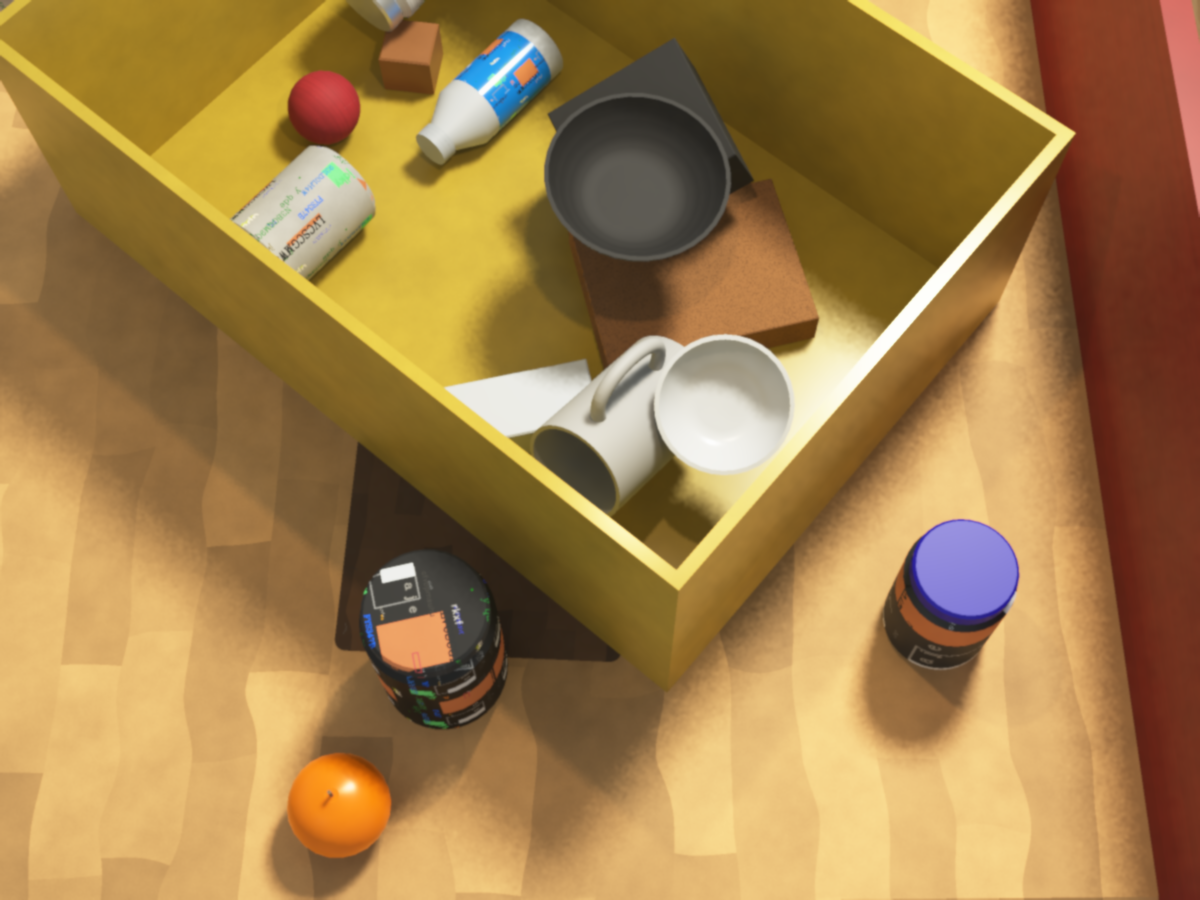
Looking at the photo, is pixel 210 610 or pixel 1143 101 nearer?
pixel 1143 101

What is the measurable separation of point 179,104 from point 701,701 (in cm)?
62.3

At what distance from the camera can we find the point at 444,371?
1.199 metres

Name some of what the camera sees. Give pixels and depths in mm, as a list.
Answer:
- box [705,284]: 1190 mm
- bottle [491,90]: 1240 mm

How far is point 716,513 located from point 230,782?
1.260 feet

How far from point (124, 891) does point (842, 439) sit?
0.554 metres

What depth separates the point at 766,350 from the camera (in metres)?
1.052

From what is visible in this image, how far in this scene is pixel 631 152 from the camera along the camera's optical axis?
1.134m

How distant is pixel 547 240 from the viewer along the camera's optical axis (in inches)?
48.97

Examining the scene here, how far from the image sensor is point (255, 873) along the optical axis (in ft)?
3.464

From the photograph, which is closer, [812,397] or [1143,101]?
[1143,101]

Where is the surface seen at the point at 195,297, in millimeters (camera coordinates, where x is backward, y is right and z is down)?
(-1194, -301, -114)

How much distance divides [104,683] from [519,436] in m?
0.334

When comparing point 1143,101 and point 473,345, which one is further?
point 473,345

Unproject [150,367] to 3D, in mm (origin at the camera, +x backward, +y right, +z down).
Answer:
(-1206, -338, -62)

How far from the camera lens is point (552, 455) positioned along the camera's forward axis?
110.1 centimetres

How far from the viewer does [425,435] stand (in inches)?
40.59

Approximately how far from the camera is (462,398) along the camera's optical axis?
3.767 feet
